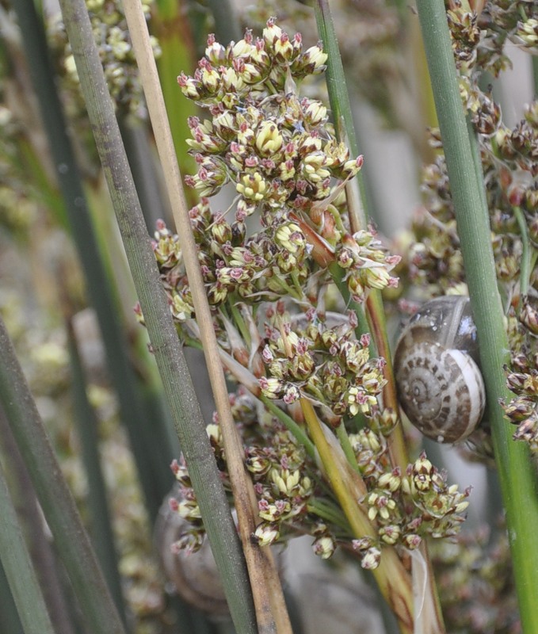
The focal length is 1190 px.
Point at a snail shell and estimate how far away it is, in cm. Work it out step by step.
Location: (441, 370)
Endpoints: (438, 297), (444, 441)
Span in pixels = √((444 - 438)² + (441 - 297)²) = 144 px
Actual span ≈ 2.2 cm
Distance from the camera = focal length × actual span / span in pixels = 1190 × 2.2 / 144 = 18.2 cm
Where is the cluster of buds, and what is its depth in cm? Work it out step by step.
Location: (311, 500)
Endpoints: (173, 469), (461, 514)
Span in pixels = √((461 - 173)² + (514 - 469)²) = 291 px
Actual span ≈ 4.4 cm
Distance from the camera = focal length × actual span / span in pixels = 1190 × 4.4 / 291 = 18.0 cm
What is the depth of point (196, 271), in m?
0.17
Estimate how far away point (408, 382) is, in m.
0.18
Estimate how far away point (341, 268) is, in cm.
17.6
